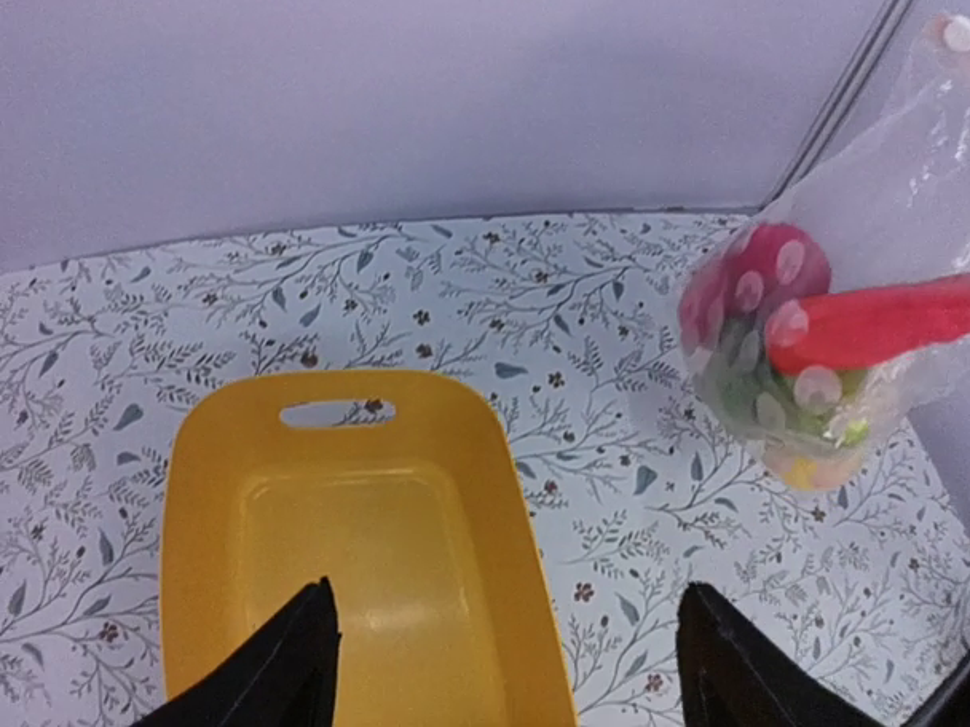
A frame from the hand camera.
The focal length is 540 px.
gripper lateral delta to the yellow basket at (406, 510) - Left by 7.8 cm
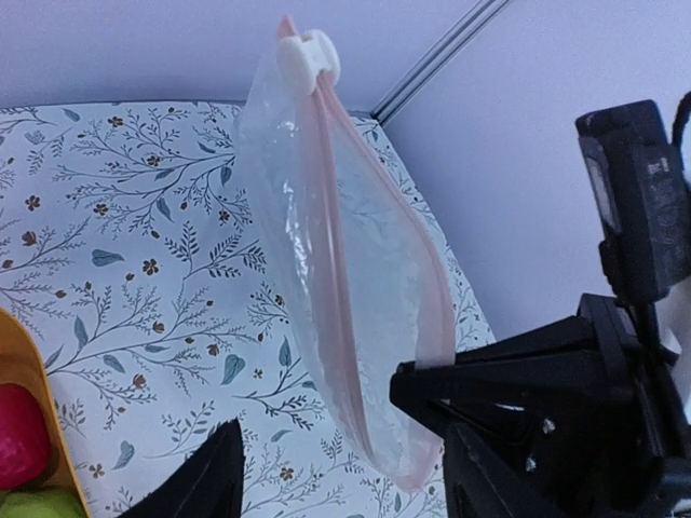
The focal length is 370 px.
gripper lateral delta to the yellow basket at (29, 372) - Left by 23.0 cm
